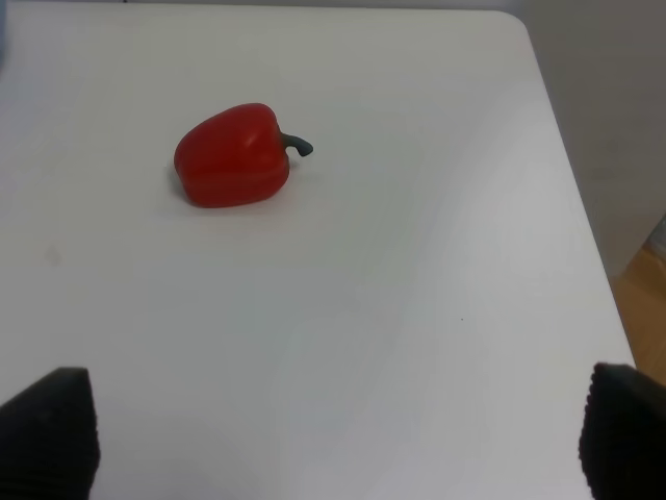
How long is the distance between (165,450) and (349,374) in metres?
0.121

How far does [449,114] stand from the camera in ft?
1.904

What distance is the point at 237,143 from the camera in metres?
0.456

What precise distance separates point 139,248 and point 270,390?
0.155 m

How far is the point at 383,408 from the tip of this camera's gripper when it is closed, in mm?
290

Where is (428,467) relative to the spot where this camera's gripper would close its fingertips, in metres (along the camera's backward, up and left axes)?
(-0.258, -0.098, -0.053)

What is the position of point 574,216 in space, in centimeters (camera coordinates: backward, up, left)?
(-50.5, 2.7, -18.9)

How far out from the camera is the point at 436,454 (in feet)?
1.256

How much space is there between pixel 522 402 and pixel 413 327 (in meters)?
0.085

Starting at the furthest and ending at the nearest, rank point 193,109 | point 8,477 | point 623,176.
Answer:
point 623,176 > point 193,109 > point 8,477

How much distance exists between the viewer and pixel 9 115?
1.866 feet

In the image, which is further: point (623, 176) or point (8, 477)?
point (623, 176)

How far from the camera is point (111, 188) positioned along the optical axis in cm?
51.5

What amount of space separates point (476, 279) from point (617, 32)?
0.469m

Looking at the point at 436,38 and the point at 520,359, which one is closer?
the point at 520,359

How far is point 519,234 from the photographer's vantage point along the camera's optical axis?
1.612 feet

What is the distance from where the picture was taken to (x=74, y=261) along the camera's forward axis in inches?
18.40

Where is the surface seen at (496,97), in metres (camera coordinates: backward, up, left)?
(-0.595, 0.143, -0.151)

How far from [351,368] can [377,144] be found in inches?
8.66

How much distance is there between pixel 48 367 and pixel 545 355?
0.326m

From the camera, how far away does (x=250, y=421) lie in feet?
1.291

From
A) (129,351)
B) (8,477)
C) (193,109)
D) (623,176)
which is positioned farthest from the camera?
(623,176)

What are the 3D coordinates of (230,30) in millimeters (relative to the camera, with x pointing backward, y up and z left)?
(-656, 226, 108)

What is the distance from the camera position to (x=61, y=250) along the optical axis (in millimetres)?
474

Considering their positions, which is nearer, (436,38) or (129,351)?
(129,351)

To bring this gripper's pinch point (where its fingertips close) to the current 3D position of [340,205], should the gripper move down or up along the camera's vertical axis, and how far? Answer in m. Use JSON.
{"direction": "up", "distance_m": 0.066}

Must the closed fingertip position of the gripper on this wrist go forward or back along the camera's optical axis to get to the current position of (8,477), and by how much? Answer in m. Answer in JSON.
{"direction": "back", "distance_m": 0.043}
